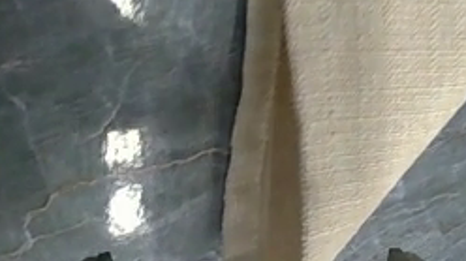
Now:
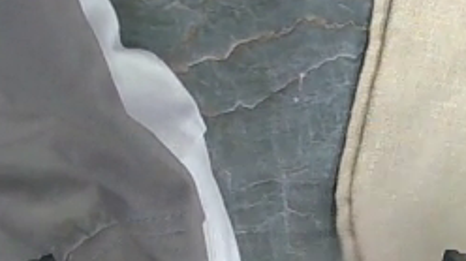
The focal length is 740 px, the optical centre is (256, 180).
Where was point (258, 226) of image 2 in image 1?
out of view
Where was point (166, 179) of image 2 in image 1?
out of view
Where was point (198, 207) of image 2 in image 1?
out of view
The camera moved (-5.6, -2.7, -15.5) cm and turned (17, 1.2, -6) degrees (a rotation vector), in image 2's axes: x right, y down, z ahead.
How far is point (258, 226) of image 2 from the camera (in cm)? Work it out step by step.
Match in image 1: out of view, so can't triangulate
Depth ≈ 29.7 cm
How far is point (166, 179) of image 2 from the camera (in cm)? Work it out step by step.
Match in image 1: out of view, so can't triangulate
Depth ≈ 21.1 cm
